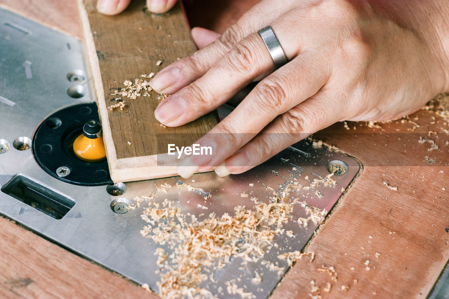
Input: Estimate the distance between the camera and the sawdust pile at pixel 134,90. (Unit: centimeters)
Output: It's 27.9 centimetres away.
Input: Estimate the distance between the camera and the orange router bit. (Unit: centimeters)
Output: It's 27.1 centimetres away.
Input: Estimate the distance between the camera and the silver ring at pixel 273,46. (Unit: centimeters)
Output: It's 27.3 centimetres away.
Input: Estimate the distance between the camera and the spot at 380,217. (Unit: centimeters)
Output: It's 25.8 centimetres away.
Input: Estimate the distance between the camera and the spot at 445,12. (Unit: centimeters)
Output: It's 31.3 centimetres away.
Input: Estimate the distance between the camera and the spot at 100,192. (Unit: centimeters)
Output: It's 25.5 centimetres away.
